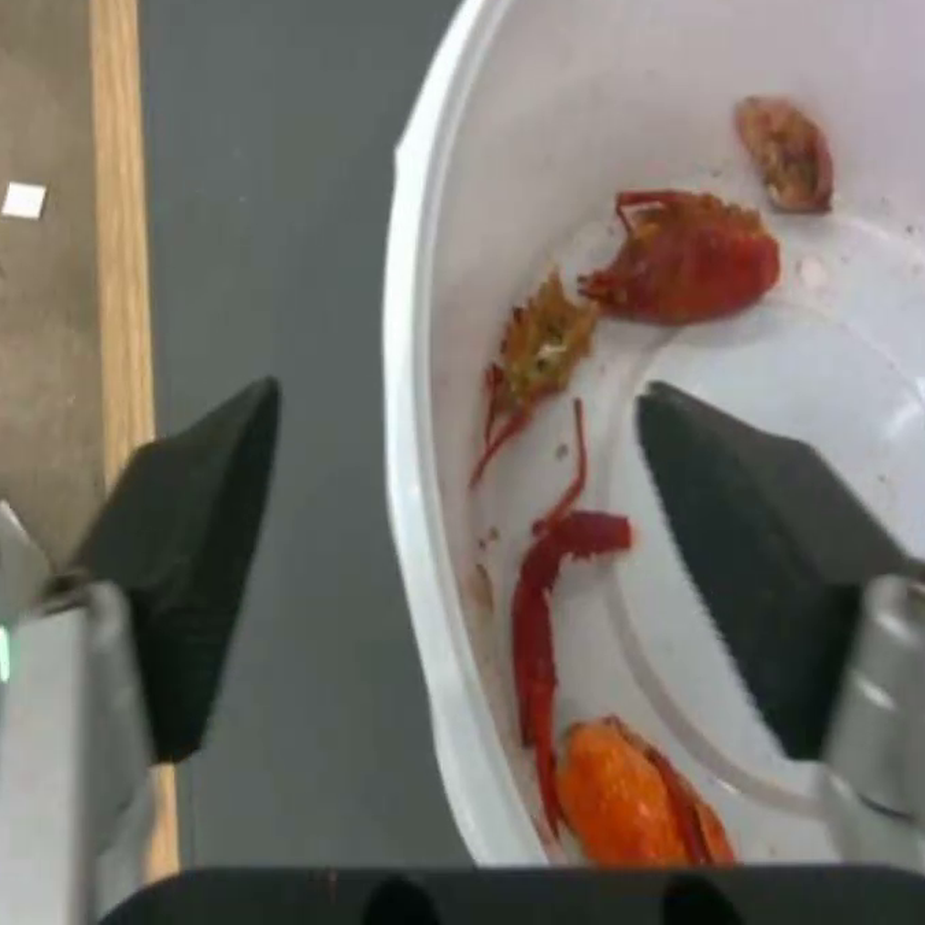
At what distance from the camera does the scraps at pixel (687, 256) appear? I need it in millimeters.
Looks like 195 mm.
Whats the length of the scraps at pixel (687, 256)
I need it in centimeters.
Best guess, 4.6 cm.
